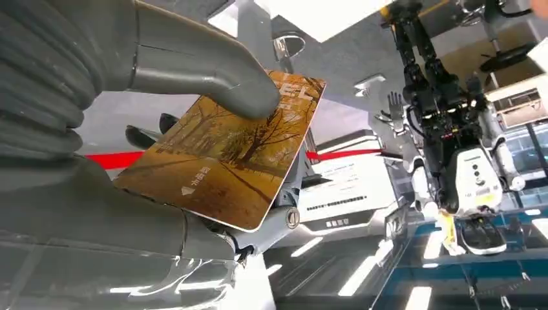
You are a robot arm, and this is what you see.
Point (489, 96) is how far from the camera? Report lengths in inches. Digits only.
77.7
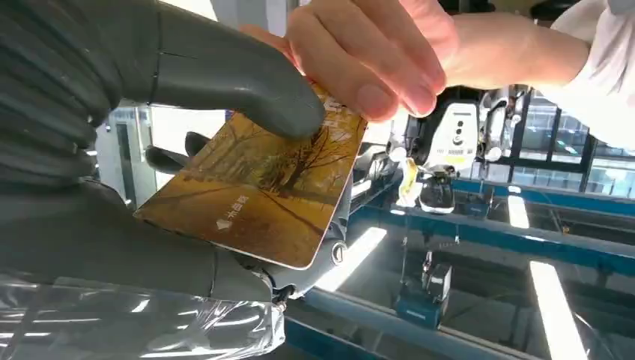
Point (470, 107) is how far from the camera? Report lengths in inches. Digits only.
67.6
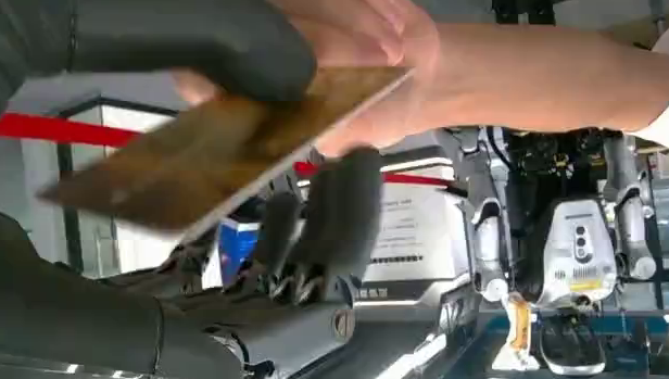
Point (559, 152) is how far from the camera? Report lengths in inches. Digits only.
70.4
